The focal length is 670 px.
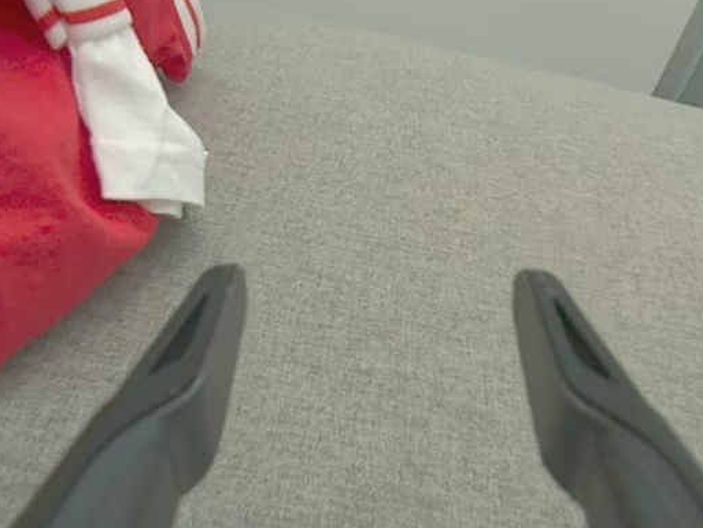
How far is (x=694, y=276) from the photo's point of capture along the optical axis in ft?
0.879

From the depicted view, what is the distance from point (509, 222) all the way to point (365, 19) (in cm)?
51.3

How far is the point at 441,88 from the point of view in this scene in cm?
36.4

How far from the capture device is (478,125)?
0.334 meters

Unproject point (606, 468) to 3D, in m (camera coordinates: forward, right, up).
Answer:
(0.074, 0.028, -0.022)

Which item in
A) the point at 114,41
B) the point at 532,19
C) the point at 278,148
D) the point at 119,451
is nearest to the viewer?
the point at 119,451

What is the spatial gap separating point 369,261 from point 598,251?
0.097 m

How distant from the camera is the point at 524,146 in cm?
32.6

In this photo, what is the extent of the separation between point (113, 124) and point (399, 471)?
4.90 inches

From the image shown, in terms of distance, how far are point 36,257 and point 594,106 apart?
12.93 inches

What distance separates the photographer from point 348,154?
0.953 feet

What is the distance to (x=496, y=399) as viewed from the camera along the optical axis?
207 mm

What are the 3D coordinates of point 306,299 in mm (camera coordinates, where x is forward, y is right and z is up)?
(222, -15, -12)

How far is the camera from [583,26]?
69.7 centimetres

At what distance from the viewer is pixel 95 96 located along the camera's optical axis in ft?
0.598

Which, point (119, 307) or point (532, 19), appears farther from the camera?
point (532, 19)

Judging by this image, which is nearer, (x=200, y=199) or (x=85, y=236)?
(x=85, y=236)

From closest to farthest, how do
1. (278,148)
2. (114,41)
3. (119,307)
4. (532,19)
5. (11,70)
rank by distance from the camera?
1. (11,70)
2. (114,41)
3. (119,307)
4. (278,148)
5. (532,19)

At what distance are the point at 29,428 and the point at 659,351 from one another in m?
0.201

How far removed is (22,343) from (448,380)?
0.123 metres

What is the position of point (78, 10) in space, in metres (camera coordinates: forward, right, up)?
(0.172, -0.071, 0.066)

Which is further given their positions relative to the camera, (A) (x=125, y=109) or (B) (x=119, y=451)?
(A) (x=125, y=109)

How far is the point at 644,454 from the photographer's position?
0.072 m
